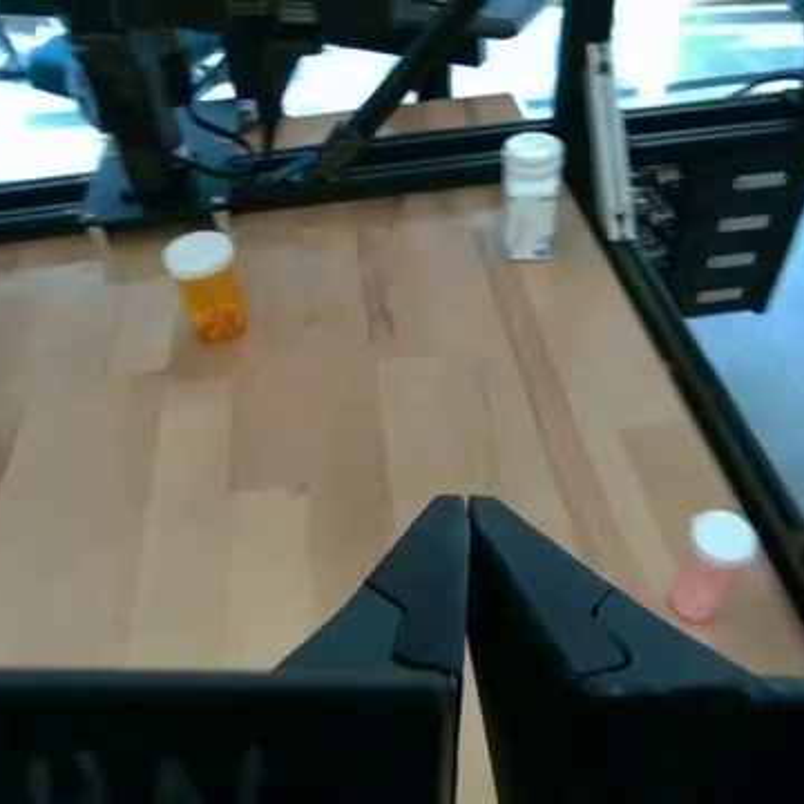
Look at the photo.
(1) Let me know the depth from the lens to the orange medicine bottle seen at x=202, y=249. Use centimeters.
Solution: That's 47.9 centimeters.
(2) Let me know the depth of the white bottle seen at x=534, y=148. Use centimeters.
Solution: That's 51.2 centimeters.
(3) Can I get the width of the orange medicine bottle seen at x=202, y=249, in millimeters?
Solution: It's about 40 millimeters across.
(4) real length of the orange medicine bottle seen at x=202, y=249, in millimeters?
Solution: Roughly 76 millimeters.
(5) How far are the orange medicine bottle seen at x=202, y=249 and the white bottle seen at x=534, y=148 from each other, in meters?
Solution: ~0.243 meters
